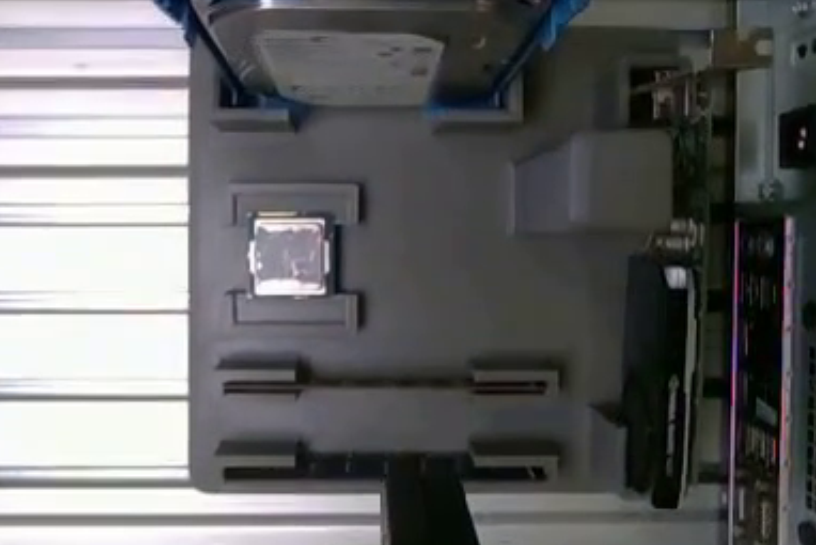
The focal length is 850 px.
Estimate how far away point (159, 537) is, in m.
0.38
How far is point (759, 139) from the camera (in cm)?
36.6
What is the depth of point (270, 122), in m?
0.34
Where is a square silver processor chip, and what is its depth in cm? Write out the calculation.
Location: (289, 246)
Endpoints: (248, 256), (330, 256)
Size in pixels = 330 - 248 = 82 px
Real size ≈ 3.4 cm
Distance = focal length × real size / size in pixels = 850 × 3.4 / 82 = 35.2 cm
